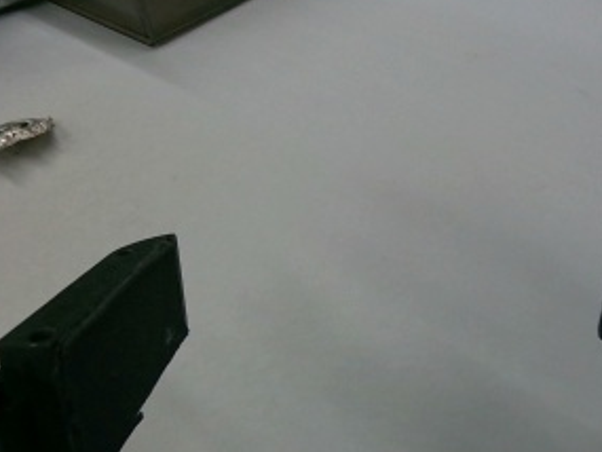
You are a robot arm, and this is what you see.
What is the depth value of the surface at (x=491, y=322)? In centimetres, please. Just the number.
13.7
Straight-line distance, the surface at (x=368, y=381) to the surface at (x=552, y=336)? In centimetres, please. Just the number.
5.7
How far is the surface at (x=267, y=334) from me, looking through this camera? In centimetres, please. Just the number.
14.3
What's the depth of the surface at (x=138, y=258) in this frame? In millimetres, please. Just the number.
80
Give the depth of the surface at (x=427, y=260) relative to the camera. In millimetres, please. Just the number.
154
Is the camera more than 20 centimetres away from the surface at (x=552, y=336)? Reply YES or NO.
NO
